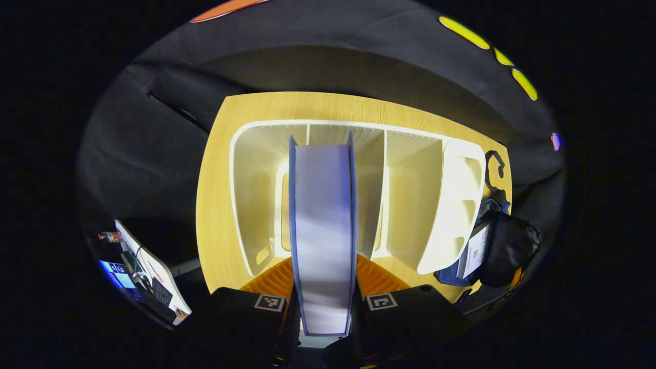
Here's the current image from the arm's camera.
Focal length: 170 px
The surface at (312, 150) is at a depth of 0.104 m.
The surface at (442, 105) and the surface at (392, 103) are 0.143 m apart.
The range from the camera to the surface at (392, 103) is 0.328 m.
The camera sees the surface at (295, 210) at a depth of 0.100 m.
